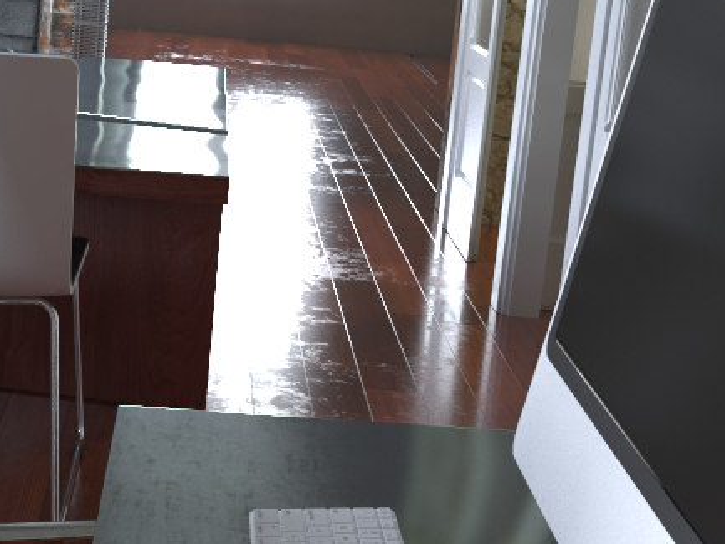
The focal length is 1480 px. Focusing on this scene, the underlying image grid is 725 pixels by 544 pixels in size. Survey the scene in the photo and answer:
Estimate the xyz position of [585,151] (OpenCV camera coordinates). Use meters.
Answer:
(0.56, -0.30, 3.70)

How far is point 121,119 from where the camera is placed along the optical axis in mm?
3503

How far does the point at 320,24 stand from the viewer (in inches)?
464

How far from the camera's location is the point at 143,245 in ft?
11.2

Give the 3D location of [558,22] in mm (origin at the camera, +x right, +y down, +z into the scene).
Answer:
(584, -744, 4387)

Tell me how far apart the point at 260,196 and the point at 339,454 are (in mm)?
4614

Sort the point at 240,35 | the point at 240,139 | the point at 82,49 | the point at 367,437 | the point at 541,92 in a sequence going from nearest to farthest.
the point at 367,437, the point at 541,92, the point at 82,49, the point at 240,139, the point at 240,35

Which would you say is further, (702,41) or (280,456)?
(280,456)

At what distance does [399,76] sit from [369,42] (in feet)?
5.35

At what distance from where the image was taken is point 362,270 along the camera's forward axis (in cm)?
497

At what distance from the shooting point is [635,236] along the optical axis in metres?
1.05

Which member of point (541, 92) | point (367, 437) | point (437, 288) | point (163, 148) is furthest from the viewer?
point (437, 288)

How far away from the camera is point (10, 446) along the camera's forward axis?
3211 millimetres

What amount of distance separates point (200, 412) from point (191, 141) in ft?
6.24

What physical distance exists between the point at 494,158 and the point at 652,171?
15.7 feet

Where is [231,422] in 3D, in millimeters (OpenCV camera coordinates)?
(-124, 143, 1423)

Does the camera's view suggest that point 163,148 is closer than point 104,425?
Yes

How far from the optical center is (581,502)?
103 centimetres

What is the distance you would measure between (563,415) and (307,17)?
35.7 feet

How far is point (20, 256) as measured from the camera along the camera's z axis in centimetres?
264

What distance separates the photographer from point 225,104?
3854mm

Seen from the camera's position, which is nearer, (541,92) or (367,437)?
(367,437)

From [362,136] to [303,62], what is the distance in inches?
119
